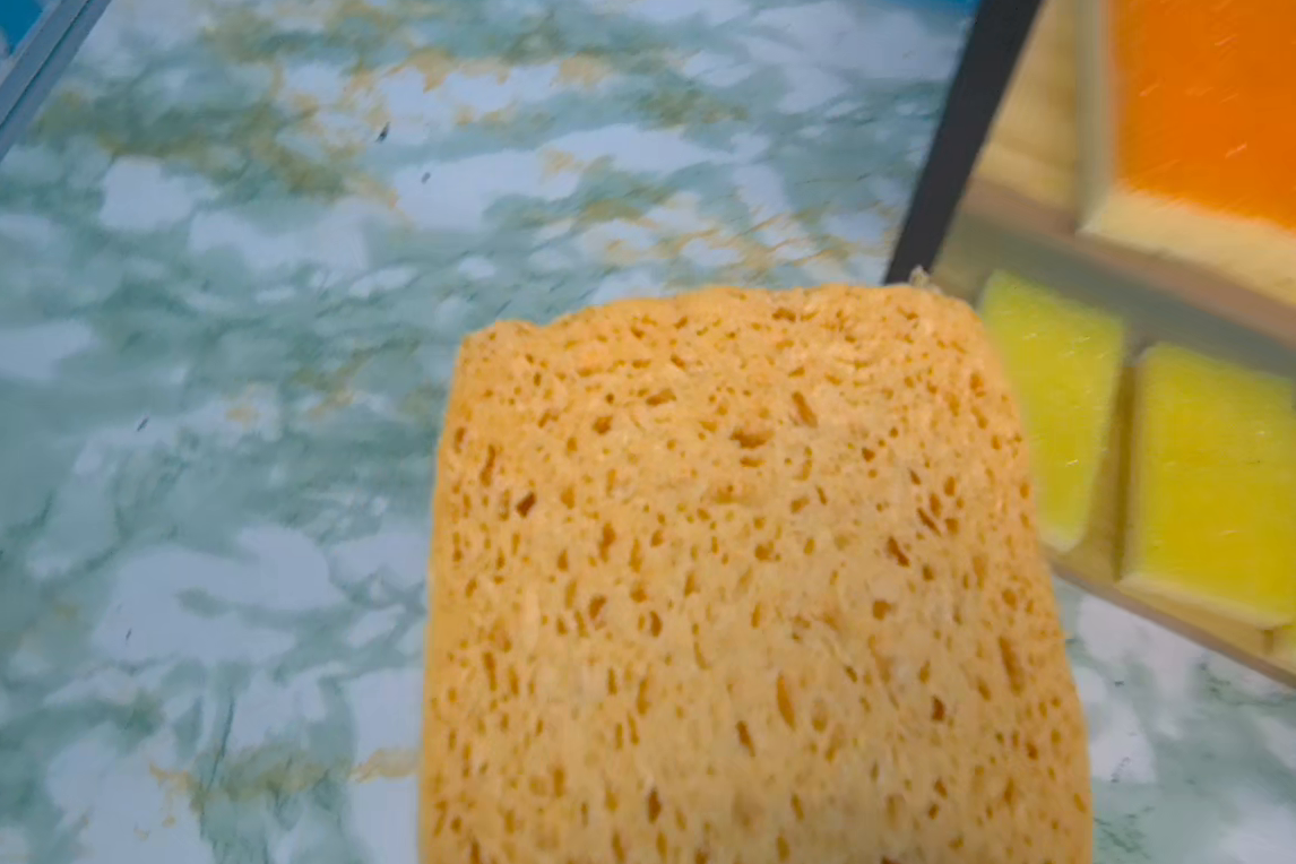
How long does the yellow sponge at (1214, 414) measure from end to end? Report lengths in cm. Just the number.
11.4

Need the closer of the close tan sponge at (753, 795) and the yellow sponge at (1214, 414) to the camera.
close tan sponge

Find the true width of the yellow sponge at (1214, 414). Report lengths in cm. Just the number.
7.3

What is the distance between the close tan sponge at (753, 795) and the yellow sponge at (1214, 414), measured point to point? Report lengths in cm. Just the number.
35.4

